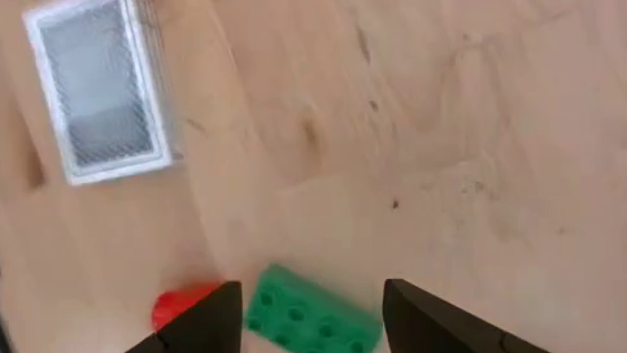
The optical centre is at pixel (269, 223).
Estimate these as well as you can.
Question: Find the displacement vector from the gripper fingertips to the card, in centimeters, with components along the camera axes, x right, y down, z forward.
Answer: (-9.7, -8.3, 10.3)

